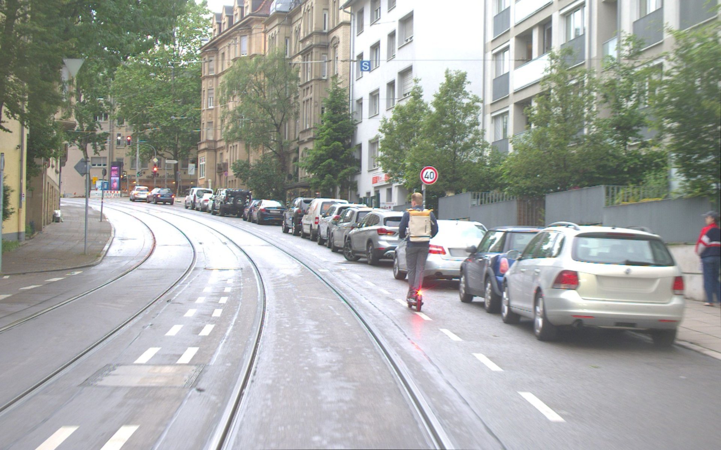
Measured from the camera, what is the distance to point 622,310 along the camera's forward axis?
1514cm

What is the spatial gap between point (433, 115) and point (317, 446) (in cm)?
4935

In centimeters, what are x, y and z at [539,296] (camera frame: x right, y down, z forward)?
(235, 98, 1665)

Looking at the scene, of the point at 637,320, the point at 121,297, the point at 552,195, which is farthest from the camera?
the point at 552,195

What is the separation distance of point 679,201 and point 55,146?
3528 centimetres

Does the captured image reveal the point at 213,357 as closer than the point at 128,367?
No

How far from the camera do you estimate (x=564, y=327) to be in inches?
624

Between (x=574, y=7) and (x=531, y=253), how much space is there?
31.1 meters

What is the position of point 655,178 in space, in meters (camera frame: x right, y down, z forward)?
(7.99, -1.12, 34.62)

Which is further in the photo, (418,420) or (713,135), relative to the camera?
(713,135)

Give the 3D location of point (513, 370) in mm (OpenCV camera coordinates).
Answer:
(1540, 1484, 12768)

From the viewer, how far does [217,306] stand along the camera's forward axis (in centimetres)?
2083

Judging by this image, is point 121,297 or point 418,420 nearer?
point 418,420

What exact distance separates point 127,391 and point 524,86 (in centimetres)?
4485

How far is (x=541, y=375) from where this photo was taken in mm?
12542

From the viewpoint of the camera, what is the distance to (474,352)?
14689mm

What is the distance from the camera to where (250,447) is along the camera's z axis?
8.40 metres

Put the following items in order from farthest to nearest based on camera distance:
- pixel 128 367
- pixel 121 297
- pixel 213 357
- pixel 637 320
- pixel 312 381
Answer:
pixel 121 297 > pixel 637 320 > pixel 213 357 > pixel 128 367 > pixel 312 381

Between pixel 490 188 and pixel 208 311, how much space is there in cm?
3077

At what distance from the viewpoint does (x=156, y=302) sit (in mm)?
21460

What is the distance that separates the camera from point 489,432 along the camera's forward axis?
9058mm

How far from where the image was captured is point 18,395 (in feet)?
34.3

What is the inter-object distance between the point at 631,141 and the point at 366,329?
20066 mm
